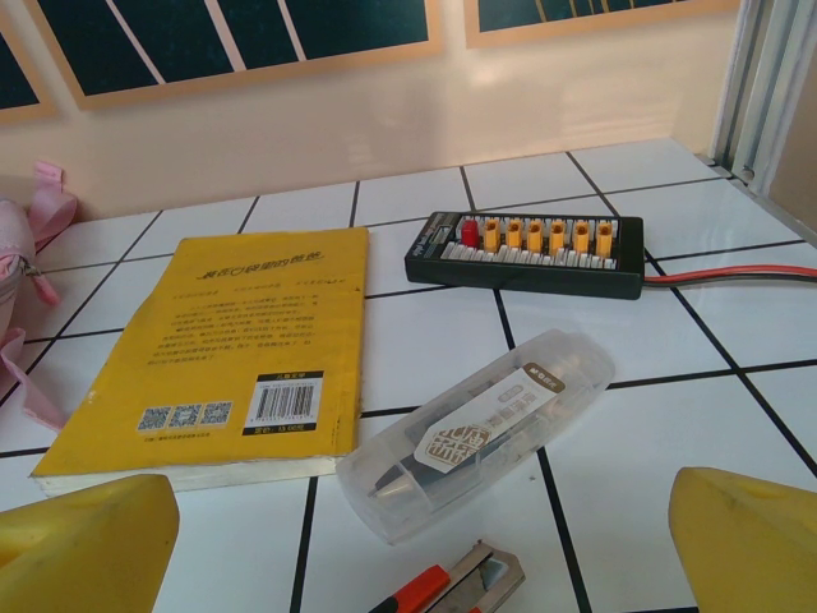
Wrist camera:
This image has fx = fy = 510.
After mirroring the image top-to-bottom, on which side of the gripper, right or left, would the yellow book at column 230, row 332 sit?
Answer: Left.
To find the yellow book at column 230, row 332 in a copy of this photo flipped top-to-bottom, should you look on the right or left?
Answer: Left.
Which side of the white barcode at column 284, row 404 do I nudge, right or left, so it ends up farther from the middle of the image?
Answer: Right.
